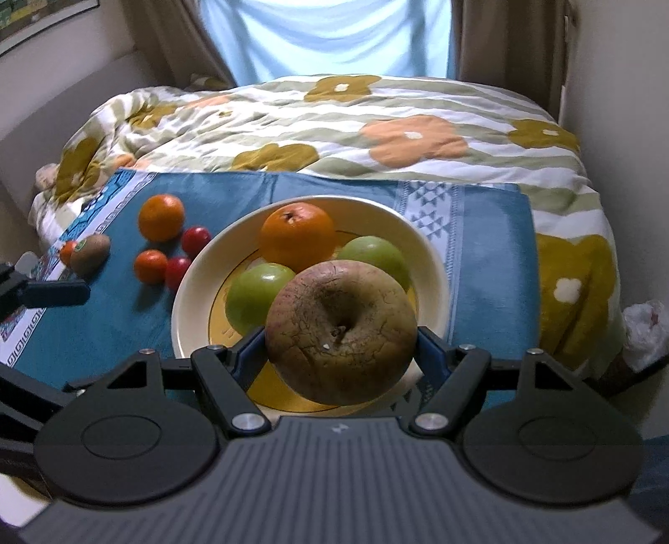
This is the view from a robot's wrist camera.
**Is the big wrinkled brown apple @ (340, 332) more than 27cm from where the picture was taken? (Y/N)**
N

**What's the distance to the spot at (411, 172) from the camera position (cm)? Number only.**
67.3

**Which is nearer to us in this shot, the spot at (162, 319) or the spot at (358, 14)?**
spot at (162, 319)

